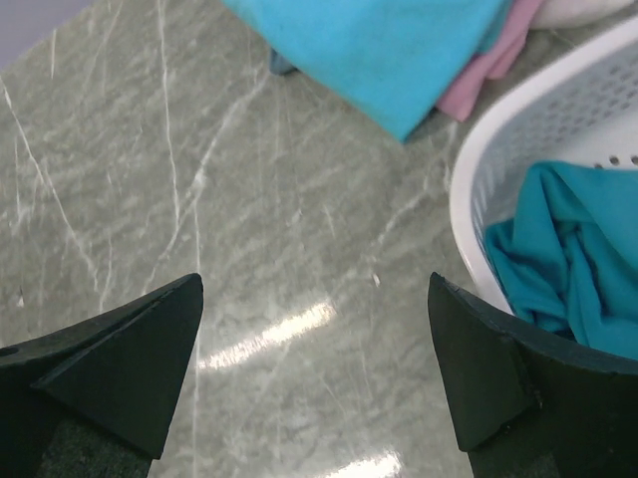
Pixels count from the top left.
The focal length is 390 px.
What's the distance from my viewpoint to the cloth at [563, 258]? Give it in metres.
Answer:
0.23
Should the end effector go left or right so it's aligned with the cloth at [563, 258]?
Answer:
right
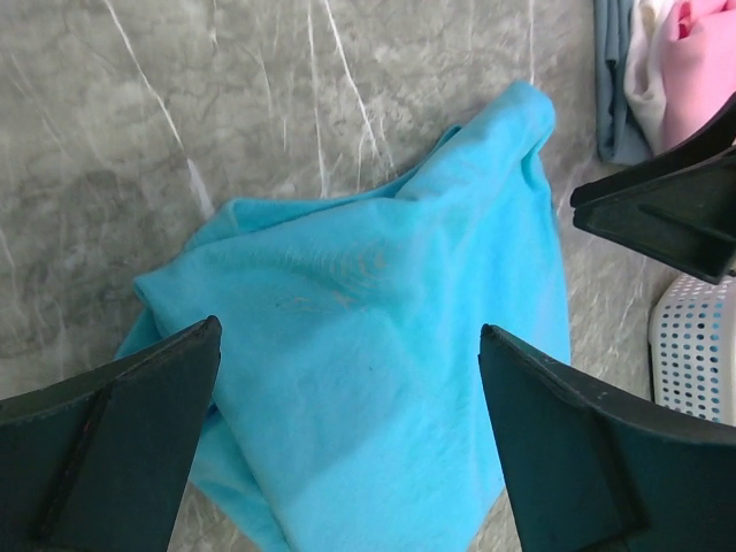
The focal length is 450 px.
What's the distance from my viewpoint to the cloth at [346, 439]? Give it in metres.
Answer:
0.20
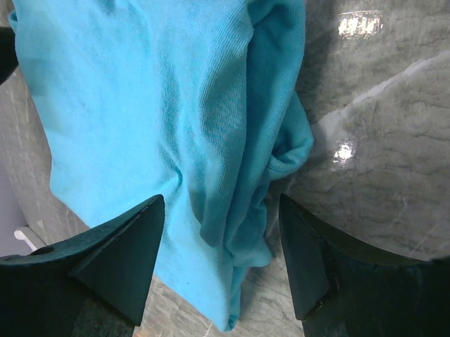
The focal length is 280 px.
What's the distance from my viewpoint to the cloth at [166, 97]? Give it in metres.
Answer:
0.13
